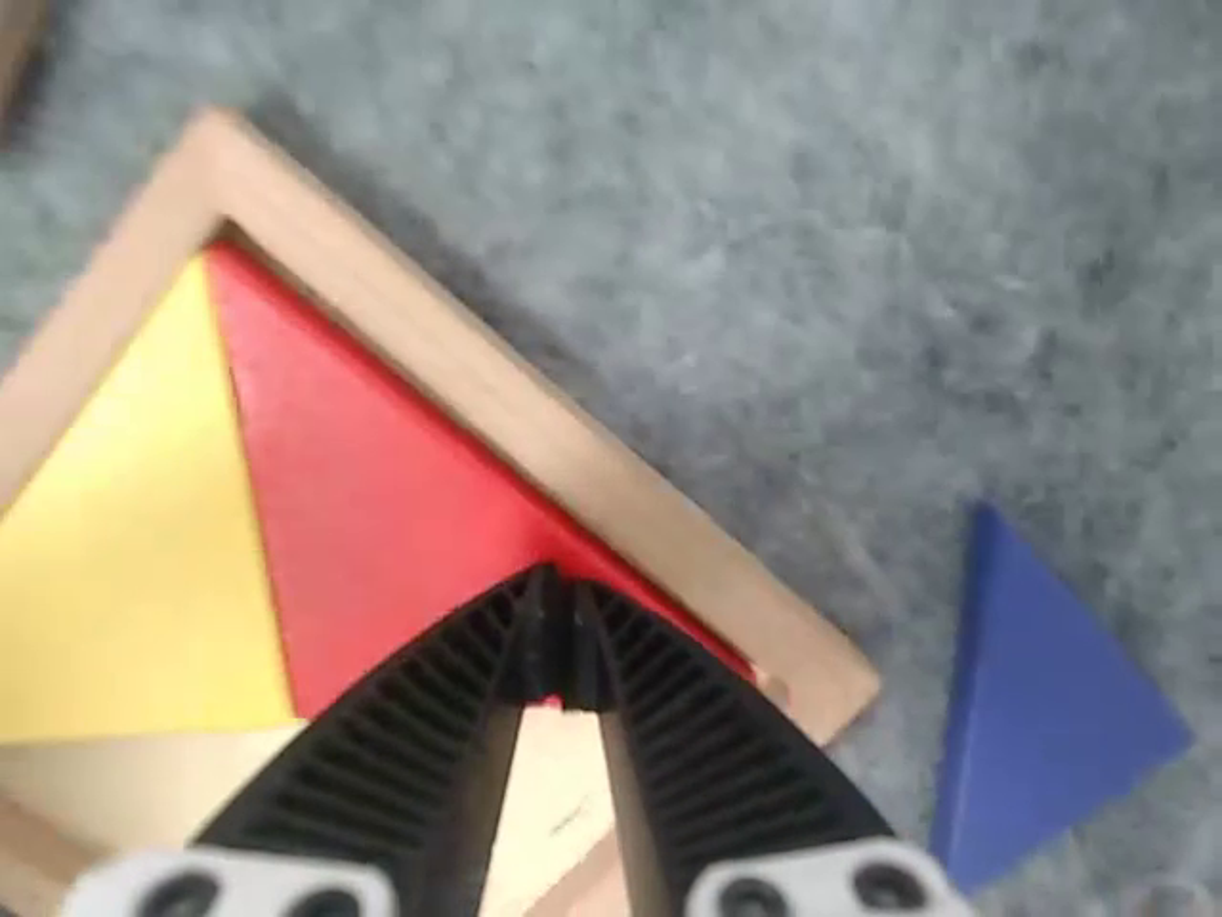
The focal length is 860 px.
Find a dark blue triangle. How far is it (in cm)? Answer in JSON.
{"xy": [1058, 725], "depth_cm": 13.0}
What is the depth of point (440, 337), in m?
0.113
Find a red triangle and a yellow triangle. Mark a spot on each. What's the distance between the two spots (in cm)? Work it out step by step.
Red triangle: at (392, 516), depth ≈ 12.0 cm
Yellow triangle: at (138, 616), depth ≈ 12.3 cm
Offset in the image plane ≈ 4.0 cm
Depth offset = 12.3 - 12.0 = 0.3 cm
Total distance = sqrt(offset in the image plane^2 + depth offset^2) = sqrt(4.0^2 + 0.3^2) = 4.0 cm
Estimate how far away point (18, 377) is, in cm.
11.6
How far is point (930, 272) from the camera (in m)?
0.120
